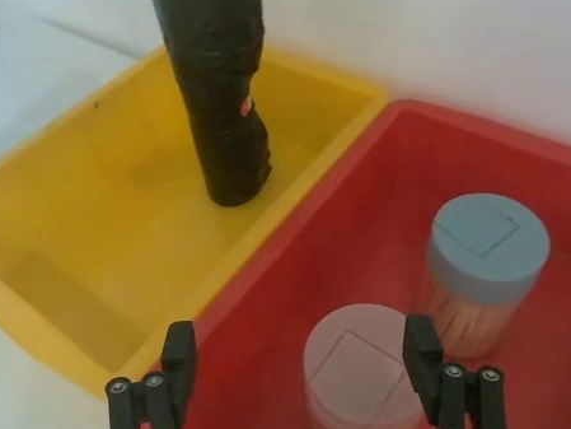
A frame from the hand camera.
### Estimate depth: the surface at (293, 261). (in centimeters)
Around 26.3 cm

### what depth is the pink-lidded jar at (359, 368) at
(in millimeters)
Around 193 mm

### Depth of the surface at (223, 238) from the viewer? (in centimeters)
Around 35.0 cm

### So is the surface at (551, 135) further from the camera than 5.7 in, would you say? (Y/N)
Y

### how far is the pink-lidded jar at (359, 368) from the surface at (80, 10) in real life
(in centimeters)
Around 50.7 cm

